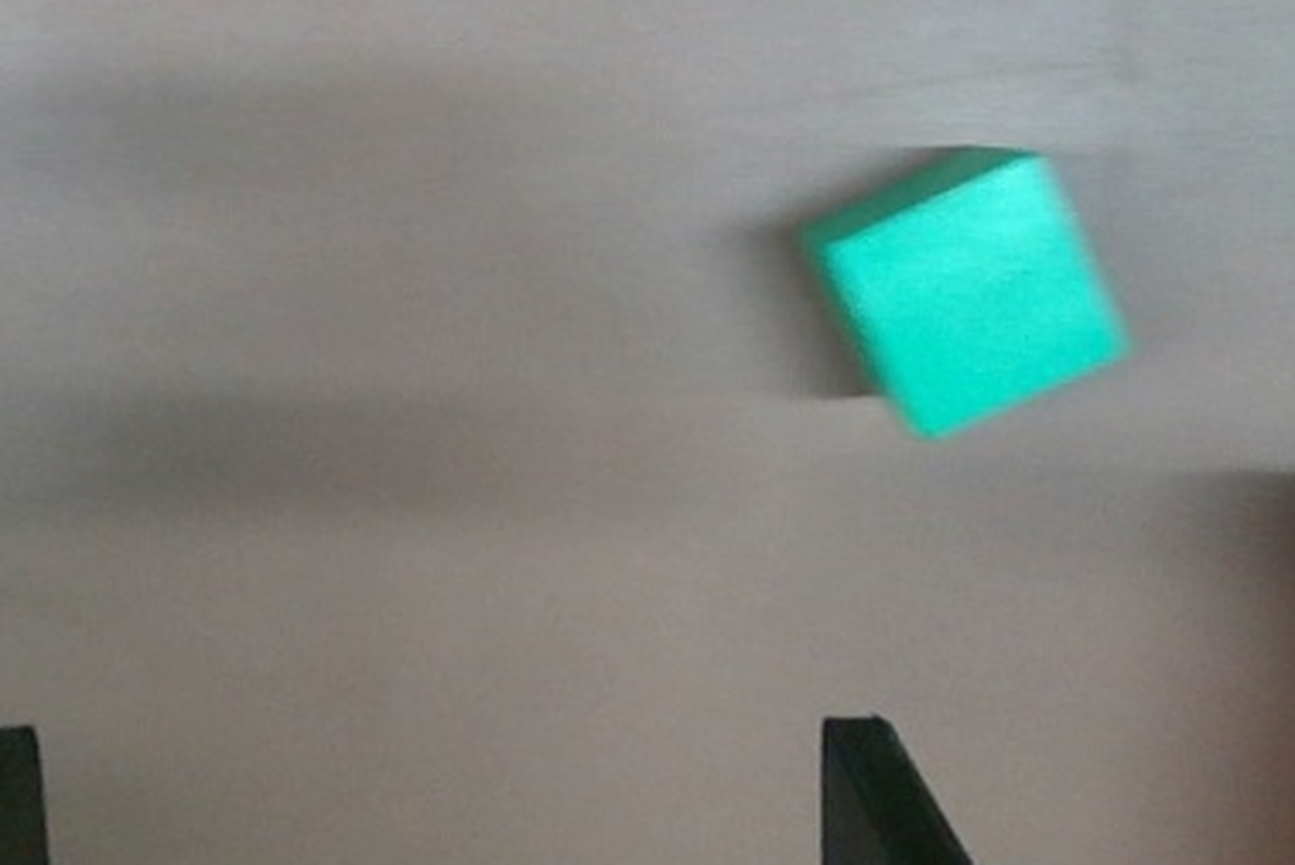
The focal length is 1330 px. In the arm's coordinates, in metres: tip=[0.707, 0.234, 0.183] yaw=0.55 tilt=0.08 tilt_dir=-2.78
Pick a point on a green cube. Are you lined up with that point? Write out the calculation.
Green cube: at (965, 285)
Spot straight below the gripper: (530, 421)
Gap right in the picture ≈ 0.096 m
Gap up in the picture ≈ 0.041 m
Picture right, in the arm's axes = (cos(yaw), sin(yaw)) = (cos(0.55), sin(0.55)) = (0.853, 0.523)
Picture up, in the arm's axes = (-sin(yaw), cos(yaw)) = (-0.523, 0.853)
Move = gap right × picture right + gap up × picture up = 0.096 × (0.853, 0.523) + 0.041 × (-0.523, 0.853) = (0.060, 0.085) m
New position = tip + move = (0.707, 0.234) + (0.060, 0.085) = (0.767, 0.319) m
Length of the move = √(0.060² + 0.085²) = 0.104 m
Lined up (within 0.02 m)? 0.104 ≥ 0.02, so no
